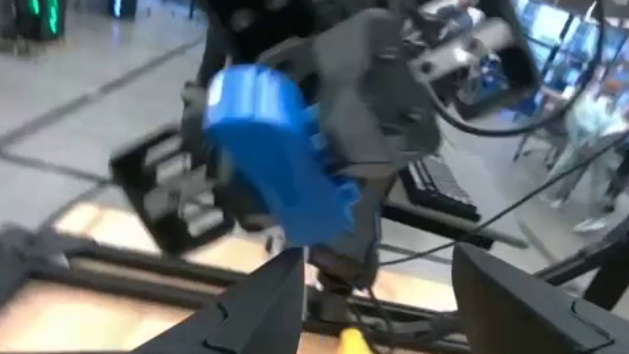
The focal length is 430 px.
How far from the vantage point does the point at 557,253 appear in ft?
10.068

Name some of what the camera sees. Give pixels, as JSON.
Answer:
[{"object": "blue toy", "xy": [270, 151]}]

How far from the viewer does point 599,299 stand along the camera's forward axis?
0.554 m

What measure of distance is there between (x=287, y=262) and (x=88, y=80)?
12.925 feet

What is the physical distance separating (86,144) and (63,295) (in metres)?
2.369

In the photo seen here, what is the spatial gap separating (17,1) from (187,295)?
4181 millimetres

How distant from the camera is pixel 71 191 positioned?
2146 millimetres

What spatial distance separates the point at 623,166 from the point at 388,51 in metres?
5.028

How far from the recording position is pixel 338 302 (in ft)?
1.819

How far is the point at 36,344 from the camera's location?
0.434 meters

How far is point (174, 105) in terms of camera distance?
11.711ft

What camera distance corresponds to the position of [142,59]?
4411 millimetres

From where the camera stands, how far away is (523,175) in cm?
449.3

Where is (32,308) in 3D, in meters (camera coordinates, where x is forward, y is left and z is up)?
(0.471, 0.305, -0.143)

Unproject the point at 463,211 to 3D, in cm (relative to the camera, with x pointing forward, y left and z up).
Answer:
(85.6, -30.6, -7.0)

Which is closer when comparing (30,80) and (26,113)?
(26,113)

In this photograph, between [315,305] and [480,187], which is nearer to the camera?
[315,305]

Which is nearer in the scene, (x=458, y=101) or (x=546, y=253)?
(x=458, y=101)
